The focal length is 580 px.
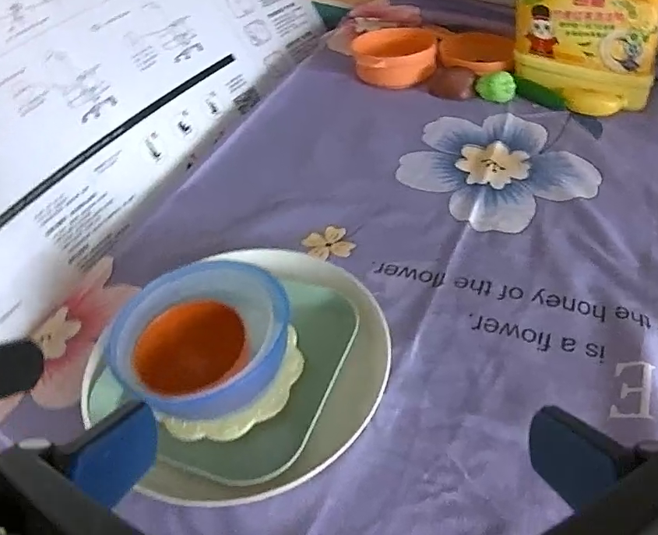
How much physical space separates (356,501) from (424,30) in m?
0.528

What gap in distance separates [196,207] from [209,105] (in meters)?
0.178

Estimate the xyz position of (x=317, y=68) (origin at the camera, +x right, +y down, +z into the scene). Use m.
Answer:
(-0.014, -0.229, 0.644)

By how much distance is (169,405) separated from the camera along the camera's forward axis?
0.281 m

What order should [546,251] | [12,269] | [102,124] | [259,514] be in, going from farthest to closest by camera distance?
[102,124]
[12,269]
[546,251]
[259,514]

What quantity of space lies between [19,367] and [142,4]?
1.705ft

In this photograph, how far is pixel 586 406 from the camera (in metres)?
0.301

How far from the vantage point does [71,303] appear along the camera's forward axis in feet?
1.410

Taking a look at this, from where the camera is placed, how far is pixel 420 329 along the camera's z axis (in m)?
0.358

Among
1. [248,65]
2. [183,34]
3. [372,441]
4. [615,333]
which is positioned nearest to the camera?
[372,441]

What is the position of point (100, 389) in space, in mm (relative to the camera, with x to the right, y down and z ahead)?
(-142, 75, 334)

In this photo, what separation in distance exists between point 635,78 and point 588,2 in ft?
0.303

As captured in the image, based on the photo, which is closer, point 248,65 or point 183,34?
point 183,34

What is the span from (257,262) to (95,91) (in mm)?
276

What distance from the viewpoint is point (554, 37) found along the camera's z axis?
512 millimetres

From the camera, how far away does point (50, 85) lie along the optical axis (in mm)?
489

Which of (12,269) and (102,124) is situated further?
(102,124)

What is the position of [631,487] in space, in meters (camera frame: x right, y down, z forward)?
(0.045, 0.032, 0.073)

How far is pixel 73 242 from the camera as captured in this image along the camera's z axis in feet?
1.571

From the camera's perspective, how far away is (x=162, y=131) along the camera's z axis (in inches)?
22.08

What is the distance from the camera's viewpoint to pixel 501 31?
24.65 inches

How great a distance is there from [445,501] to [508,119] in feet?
1.263

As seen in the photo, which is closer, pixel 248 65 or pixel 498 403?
pixel 498 403
